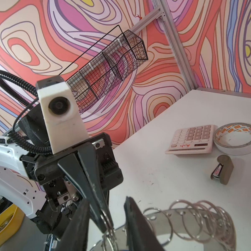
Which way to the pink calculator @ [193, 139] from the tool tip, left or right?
Right.
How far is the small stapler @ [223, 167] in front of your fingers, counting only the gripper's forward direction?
18.4 centimetres.
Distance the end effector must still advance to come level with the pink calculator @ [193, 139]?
31.1 centimetres.
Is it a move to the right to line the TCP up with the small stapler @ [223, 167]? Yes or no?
Yes.
